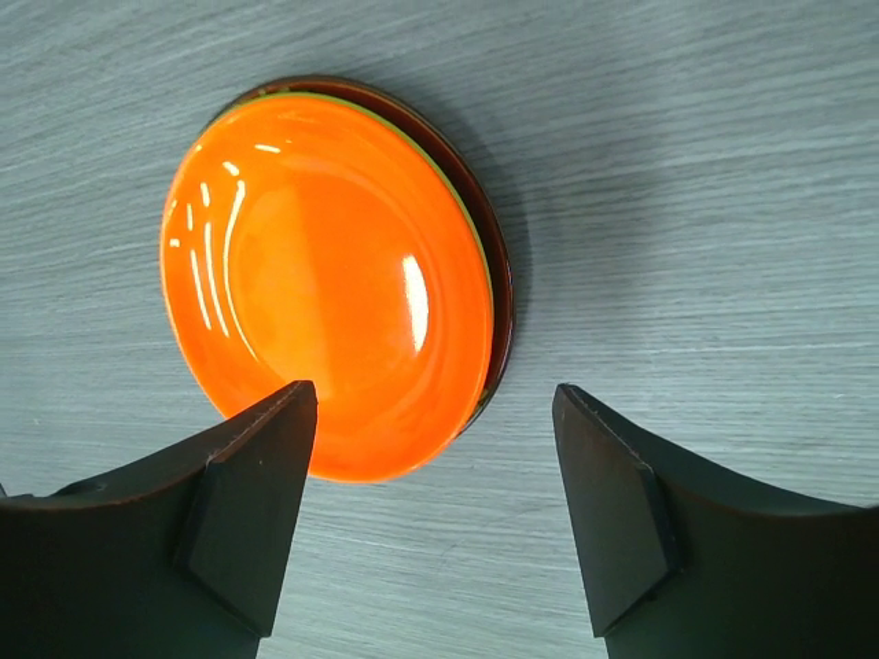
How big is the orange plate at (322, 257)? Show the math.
Real size ≈ 14.7 cm
Opposite edges: (258, 99), (395, 475)
Apparent size = sqrt((395 - 258)^2 + (475 - 99)^2) = 400 px
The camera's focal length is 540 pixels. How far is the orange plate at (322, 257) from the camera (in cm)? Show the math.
Depth = focal length * real size / apparent size = 540 * 14.7 / 400 = 19.8 cm
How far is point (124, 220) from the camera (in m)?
0.270
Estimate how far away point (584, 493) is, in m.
0.120
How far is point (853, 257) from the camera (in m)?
0.163
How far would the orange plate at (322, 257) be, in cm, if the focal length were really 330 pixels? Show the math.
Depth = focal length * real size / apparent size = 330 * 14.7 / 400 = 12.1 cm
